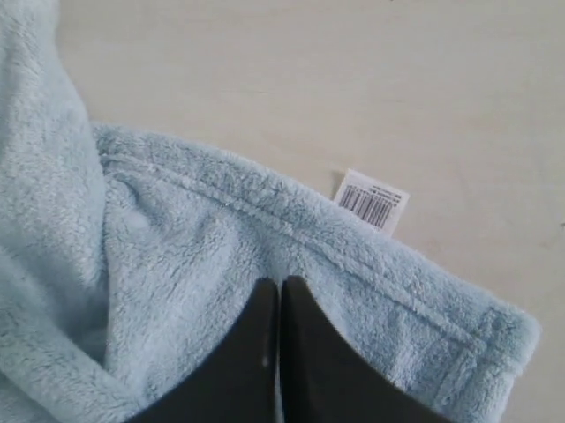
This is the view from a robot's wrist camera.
**Question:** How far from the towel seen at (177, 256) is the table seen at (353, 88), in cm? Roughly is fine. Number only.
**Answer:** 12

**Question:** is the white barcode label seen at (371, 199) over 3 centimetres wide
Return a boolean.
**Answer:** false

**Question:** The length of the white barcode label seen at (371, 199) is what, in cm? Roughly is fine. Number only.
**Answer:** 3

